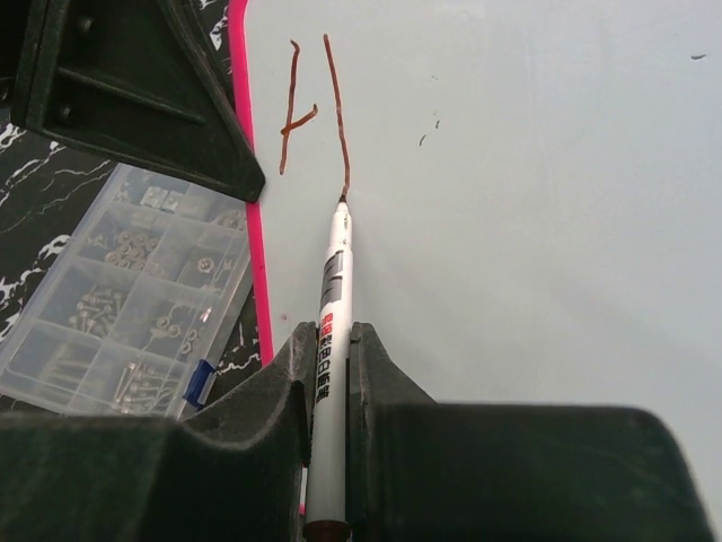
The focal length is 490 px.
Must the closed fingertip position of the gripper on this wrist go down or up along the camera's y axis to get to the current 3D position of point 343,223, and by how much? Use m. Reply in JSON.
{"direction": "up", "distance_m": 0.037}

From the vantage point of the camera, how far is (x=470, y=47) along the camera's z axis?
0.166 m

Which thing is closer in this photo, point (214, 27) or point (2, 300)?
point (2, 300)

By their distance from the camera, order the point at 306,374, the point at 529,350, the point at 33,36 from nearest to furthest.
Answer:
the point at 306,374 < the point at 33,36 < the point at 529,350

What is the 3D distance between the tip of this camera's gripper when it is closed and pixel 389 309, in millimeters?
66

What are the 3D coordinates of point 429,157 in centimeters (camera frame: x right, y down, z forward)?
(2.5, -4.2, 18.3)

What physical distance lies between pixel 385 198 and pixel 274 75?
0.200 feet

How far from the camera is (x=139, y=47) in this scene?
0.538 feet

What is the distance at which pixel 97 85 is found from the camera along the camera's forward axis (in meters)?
0.161

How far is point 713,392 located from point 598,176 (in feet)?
0.372

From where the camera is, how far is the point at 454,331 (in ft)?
0.698

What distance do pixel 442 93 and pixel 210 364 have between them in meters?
0.227

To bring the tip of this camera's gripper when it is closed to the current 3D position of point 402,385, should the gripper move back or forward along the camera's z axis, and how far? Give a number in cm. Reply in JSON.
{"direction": "back", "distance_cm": 5.7}

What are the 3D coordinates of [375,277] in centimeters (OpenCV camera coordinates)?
(0.6, 0.3, 20.6)

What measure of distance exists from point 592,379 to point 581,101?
0.119 metres

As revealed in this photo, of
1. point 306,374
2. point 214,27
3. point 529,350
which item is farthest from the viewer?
point 214,27

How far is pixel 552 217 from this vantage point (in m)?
0.185

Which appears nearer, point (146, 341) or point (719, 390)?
point (719, 390)

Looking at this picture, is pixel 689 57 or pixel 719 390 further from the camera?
pixel 719 390

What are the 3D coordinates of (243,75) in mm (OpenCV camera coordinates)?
(-44, -72, 181)

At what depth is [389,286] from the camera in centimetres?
20.7

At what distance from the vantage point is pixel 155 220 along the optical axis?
36.6cm

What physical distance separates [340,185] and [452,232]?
4.8 cm

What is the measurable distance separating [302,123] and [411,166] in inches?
1.73

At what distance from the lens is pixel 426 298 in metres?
0.207

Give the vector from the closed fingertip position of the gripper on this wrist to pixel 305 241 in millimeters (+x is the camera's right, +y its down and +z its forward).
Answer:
(-15, -32, 55)

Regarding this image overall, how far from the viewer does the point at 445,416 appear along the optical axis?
1.38 inches
